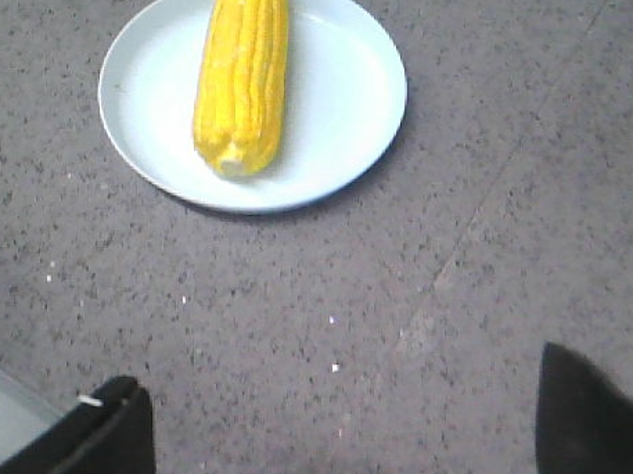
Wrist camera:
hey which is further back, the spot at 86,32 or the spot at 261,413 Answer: the spot at 86,32
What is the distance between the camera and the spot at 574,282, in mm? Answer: about 378 mm
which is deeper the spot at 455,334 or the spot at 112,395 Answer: the spot at 455,334
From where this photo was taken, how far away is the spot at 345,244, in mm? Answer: about 385 mm
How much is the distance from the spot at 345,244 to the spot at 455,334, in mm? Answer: about 78 mm
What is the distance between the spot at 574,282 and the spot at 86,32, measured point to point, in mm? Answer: about 343 mm
